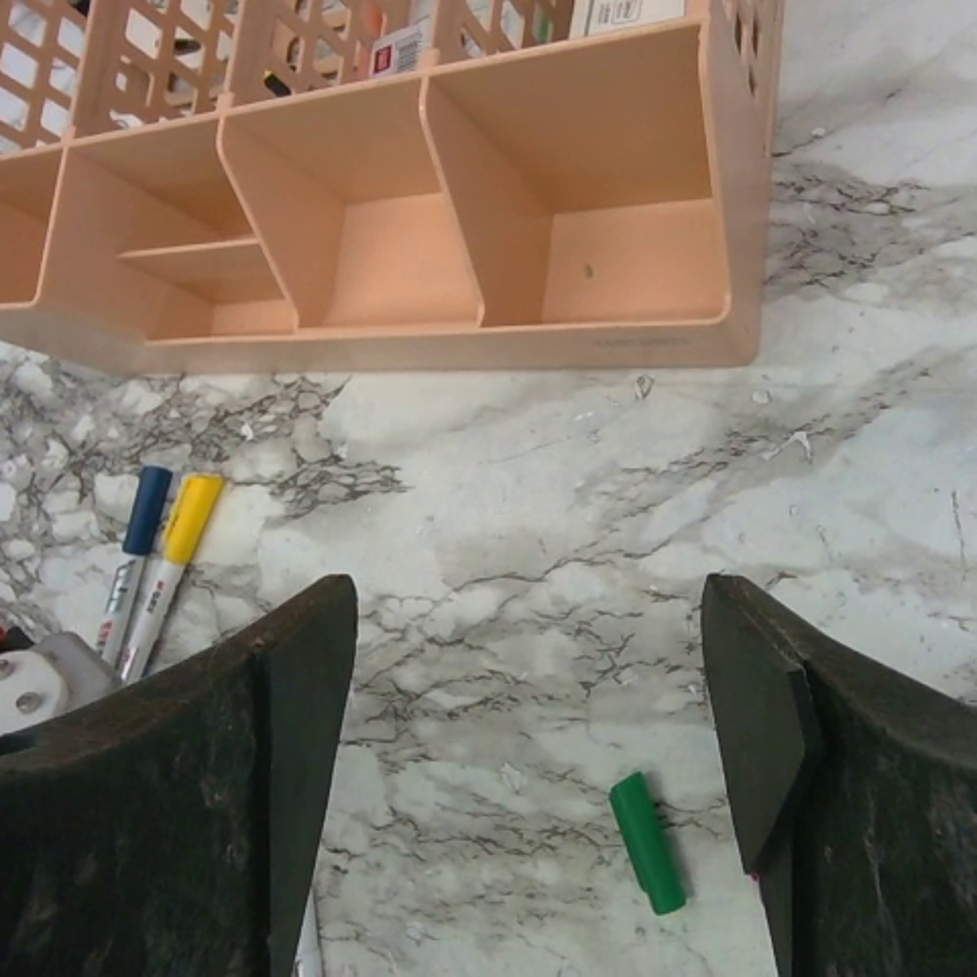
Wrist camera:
### If the end effector travels 0.2 m straight along where it's pointed, does it stop short of the yellow-capped pen located at column 202, row 489? Return a boolean.
False

### From the tips of the fingers, how far forward along the approach axis is the blue cap located at column 151, row 489? Use m.
About 0.153 m.

### How far ahead along the tool axis is the organiser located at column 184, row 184 from the TCP? Use m.
About 0.214 m.

### For alignment with the blue cap located at column 151, row 489, would you move the gripper left or right?
Left.

### What is the current distance between the fingertips and the green cap located at column 631, row 802? Use m.
About 0.133 m.

